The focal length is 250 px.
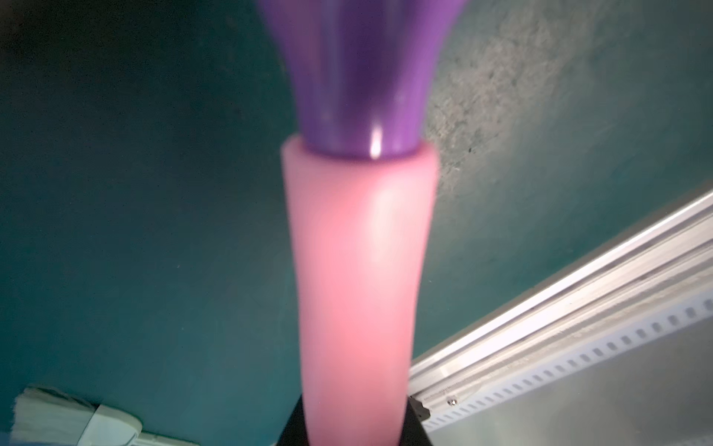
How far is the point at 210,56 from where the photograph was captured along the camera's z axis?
4.04 inches

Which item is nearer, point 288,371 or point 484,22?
point 484,22

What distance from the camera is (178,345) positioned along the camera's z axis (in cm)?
22.6

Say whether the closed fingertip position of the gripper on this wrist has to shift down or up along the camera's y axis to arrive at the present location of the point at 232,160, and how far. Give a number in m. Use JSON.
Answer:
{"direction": "up", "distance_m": 0.087}

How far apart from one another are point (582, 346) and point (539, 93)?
0.796 feet

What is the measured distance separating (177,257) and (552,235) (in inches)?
9.79

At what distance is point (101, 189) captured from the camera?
0.137 m

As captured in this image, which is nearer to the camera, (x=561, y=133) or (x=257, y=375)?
(x=561, y=133)

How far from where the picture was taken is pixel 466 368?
0.261 metres

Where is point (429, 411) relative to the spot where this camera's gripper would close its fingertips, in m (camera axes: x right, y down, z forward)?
(0.098, 0.161, 0.222)

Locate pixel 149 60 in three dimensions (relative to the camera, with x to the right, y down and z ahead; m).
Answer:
(-0.084, -0.068, 0.103)

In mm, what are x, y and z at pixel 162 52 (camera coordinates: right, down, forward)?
(-78, -70, 102)

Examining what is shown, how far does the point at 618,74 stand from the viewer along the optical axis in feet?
0.363

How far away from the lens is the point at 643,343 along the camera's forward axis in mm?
235

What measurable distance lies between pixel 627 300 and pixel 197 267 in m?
0.332

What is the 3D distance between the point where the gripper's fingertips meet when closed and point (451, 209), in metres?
0.103

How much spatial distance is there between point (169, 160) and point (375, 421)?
0.145 m

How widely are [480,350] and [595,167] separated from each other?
17.6 cm

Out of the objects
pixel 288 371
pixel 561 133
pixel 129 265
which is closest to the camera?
pixel 561 133

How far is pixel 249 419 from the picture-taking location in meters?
0.333

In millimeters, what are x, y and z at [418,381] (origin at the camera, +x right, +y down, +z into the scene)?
(72, 151, 275)

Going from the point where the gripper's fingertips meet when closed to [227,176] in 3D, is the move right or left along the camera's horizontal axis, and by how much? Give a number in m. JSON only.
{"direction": "left", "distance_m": 0.068}

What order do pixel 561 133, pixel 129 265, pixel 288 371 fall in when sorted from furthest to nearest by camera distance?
1. pixel 288 371
2. pixel 129 265
3. pixel 561 133

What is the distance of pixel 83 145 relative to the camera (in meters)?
0.123

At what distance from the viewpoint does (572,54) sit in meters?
0.106

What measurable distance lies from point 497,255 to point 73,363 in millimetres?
391

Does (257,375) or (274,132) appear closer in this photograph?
(274,132)
